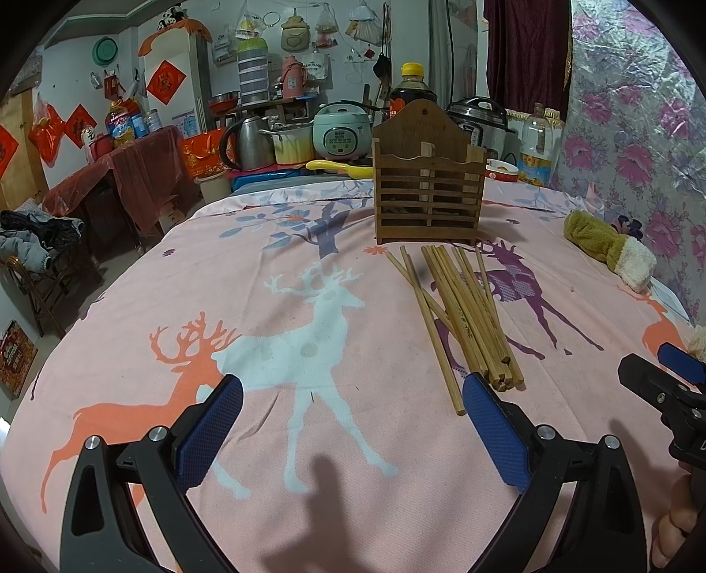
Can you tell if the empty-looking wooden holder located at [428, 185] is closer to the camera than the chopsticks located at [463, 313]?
No
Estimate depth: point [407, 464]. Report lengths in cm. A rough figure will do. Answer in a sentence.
In camera coordinates, point [407, 464] has a depth of 13 cm.
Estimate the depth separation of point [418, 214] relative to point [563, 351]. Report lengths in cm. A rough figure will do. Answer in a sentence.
Relative to the camera, point [418, 214] is deeper than point [563, 351] by 14 cm.
